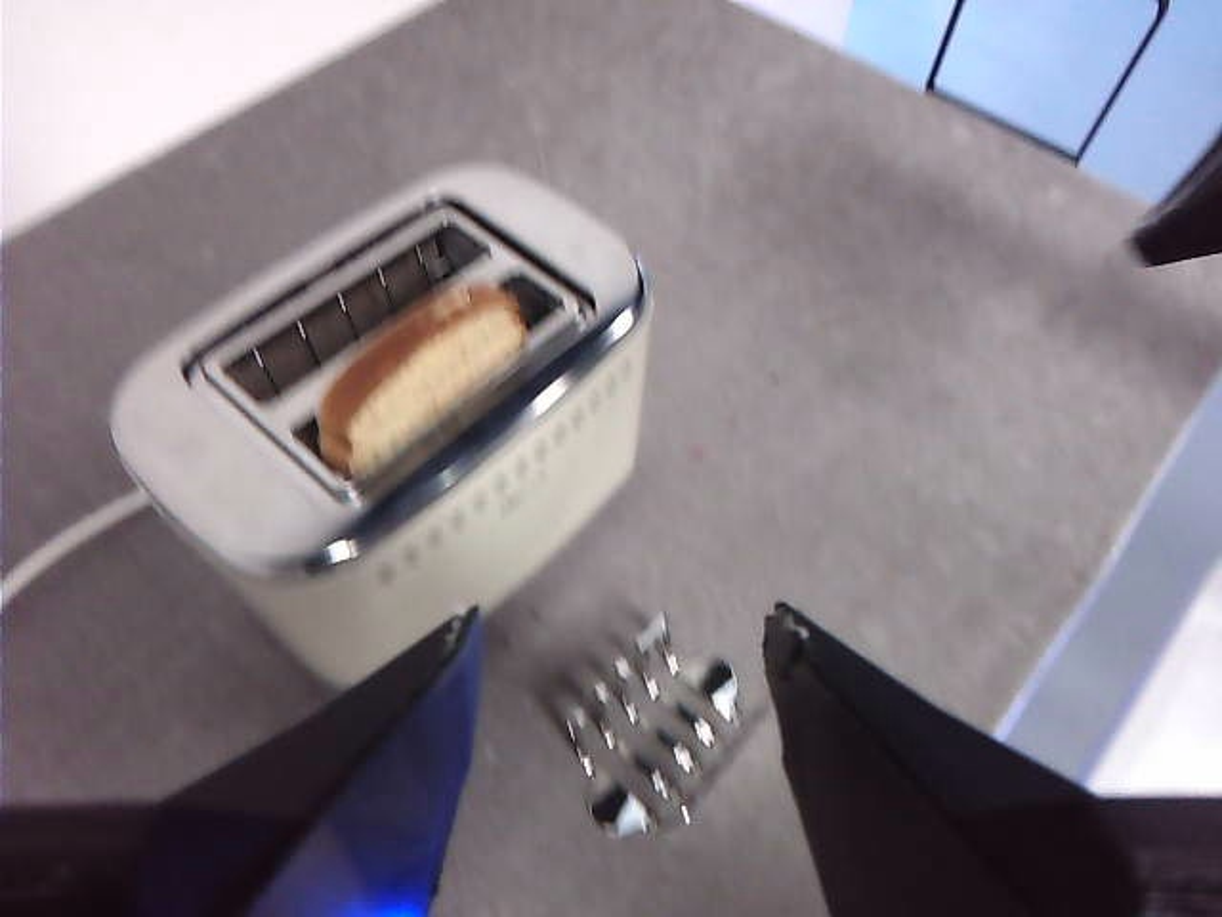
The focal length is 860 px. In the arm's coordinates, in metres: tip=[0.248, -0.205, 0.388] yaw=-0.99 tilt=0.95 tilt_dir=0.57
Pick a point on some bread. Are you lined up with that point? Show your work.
Bread: pixel (419, 377)
Where the gripper would land if lowered vertically: below the image
Error right in the image ≈ -0.084 m
Error up in the image ≈ 0.181 m
Image right, in the arm's axes = (cos(yaw), sin(yaw)) = (cos(-0.99), sin(-0.99)) = (0.549, -0.836)
Image up, in the arm's axes = (-sin(yaw), cos(yaw)) = (0.836, 0.549)
Move = error right × image right + error up × image up = -0.084 × (0.549, -0.836) + 0.181 × (0.836, 0.549) = (0.105, 0.170) m
New position = tip + move = (0.248, -0.205) + (0.105, 0.170) = (0.353, -0.035) m
Distance to move = √(0.105² + 0.170²) = 0.200 m
Lined up (within 0.02 m)? 0.200 ≥ 0.02, so no
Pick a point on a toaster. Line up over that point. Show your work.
Toaster: pixel (455, 490)
Where the gripper would land if lowered vertically: below the image
Error right in the image ≈ -0.073 m
Error up in the image ≈ 0.153 m
Image right, in the arm's axes = (cos(yaw), sin(yaw)) = (cos(-0.99), sin(-0.99)) = (0.549, -0.836)
Image up, in the arm's axes = (-sin(yaw), cos(yaw)) = (0.836, 0.549)
Move = error right × image right + error up × image up = -0.073 × (0.549, -0.836) + 0.153 × (0.836, 0.549) = (0.088, 0.145) m
New position = tip + move = (0.248, -0.205) + (0.088, 0.145) = (0.336, -0.060) m
Distance to move = √(0.088² + 0.145²) = 0.170 m
Lined up before the move (within 0.02 m)? 0.170 ≥ 0.02, so no
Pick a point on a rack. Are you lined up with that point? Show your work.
Rack: pixel (646, 723)
Where the gripper would land if lowered vertically: below the image
Error right in the image ≈ 0.016 m
Error up in the image ≈ 0.105 m
Image right, in the arm's axes = (cos(yaw), sin(yaw)) = (cos(-0.99), sin(-0.99)) = (0.549, -0.836)
Image up, in the arm's axes = (-sin(yaw), cos(yaw)) = (0.836, 0.549)
Move = error right × image right + error up × image up = 0.016 × (0.549, -0.836) + 0.105 × (0.836, 0.549) = (0.097, 0.044) m
New position = tip + move = (0.248, -0.205) + (0.097, 0.044) = (0.345, -0.161) m
Distance to move = √(0.097² + 0.044²) = 0.107 m
Lined up (within 0.02 m)? 0.107 ≥ 0.02, so no
